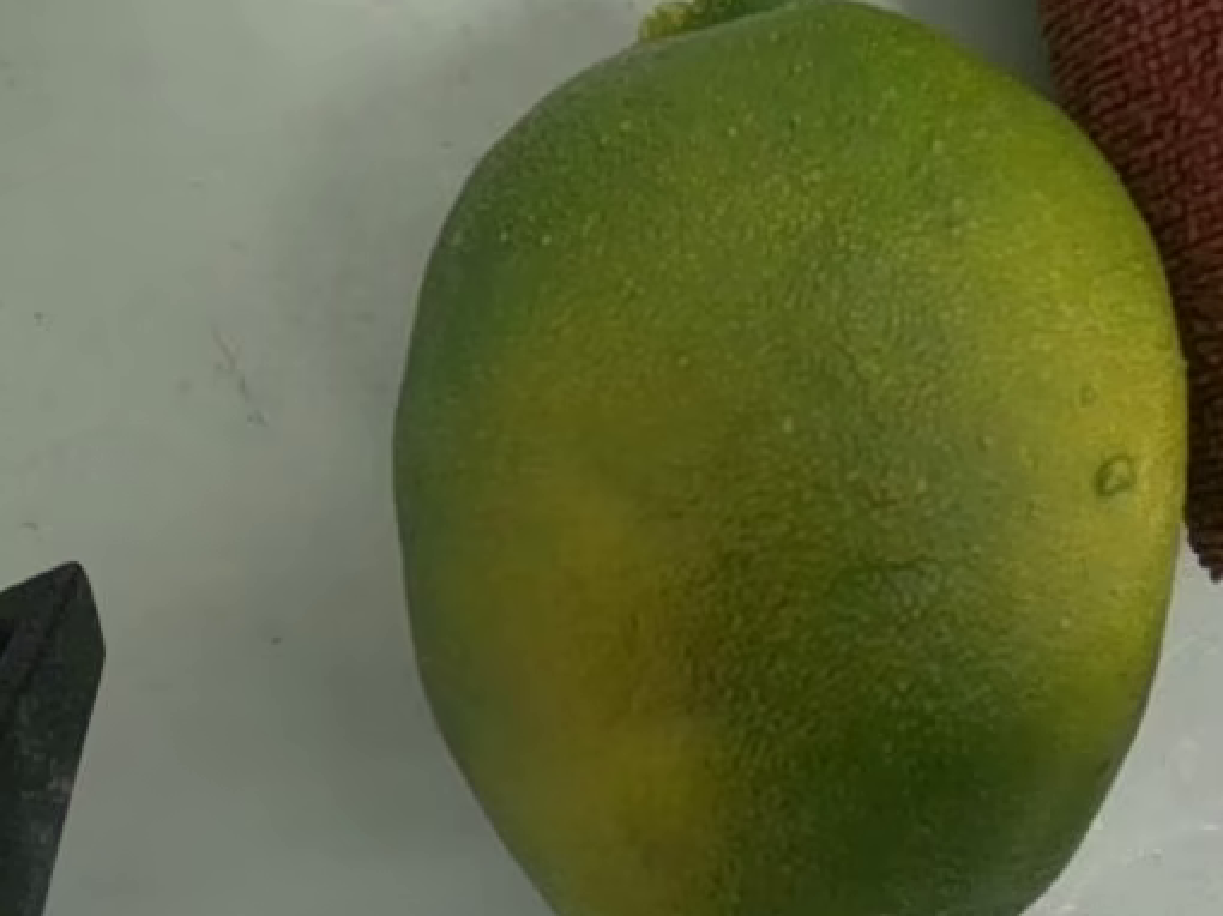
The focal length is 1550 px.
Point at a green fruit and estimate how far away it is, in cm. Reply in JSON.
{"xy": [792, 425], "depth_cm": 10.2}
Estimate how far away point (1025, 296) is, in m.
0.105
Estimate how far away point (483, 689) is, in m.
0.117
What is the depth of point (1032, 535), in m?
0.105
